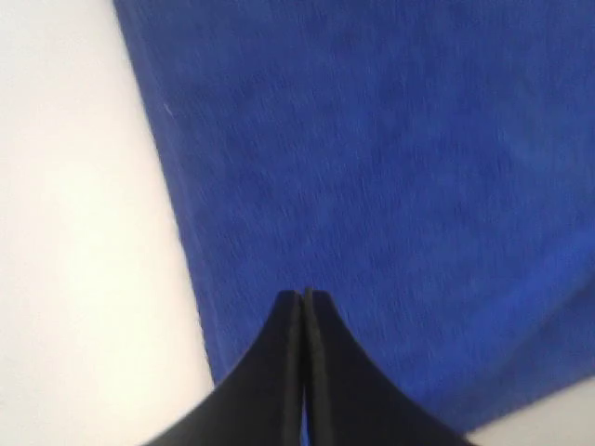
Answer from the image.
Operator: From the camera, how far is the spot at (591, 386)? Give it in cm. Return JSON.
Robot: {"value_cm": 20.8}
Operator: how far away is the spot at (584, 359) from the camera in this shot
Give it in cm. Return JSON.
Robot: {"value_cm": 20.6}
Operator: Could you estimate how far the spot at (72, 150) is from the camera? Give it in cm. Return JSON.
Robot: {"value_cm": 17.1}
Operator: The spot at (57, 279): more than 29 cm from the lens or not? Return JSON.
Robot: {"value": false}
